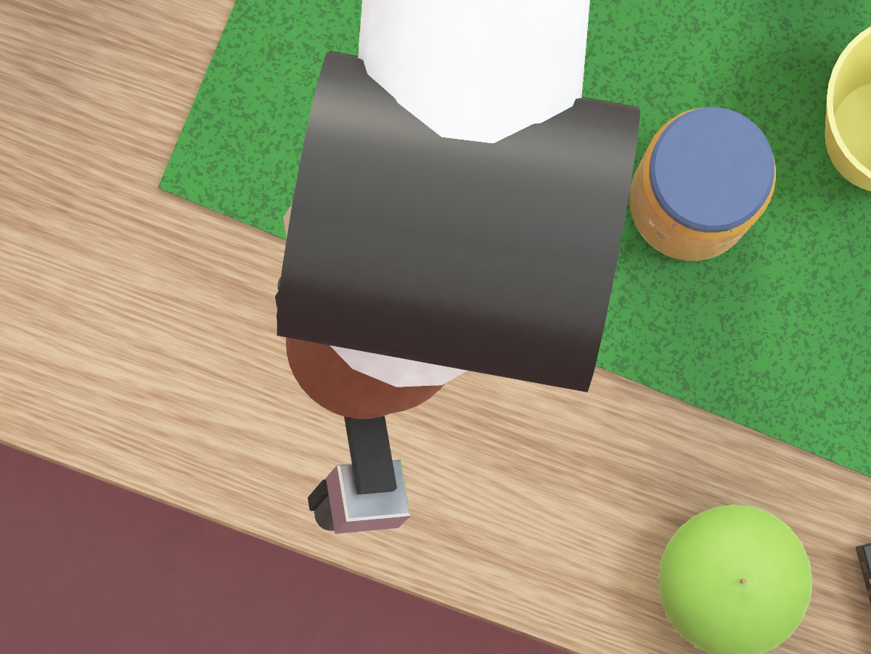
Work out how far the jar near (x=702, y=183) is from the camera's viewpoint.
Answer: About 1.53 m.
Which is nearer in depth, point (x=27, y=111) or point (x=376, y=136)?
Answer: Should be point (x=376, y=136).
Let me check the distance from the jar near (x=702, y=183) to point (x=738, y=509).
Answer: approx 0.18 m
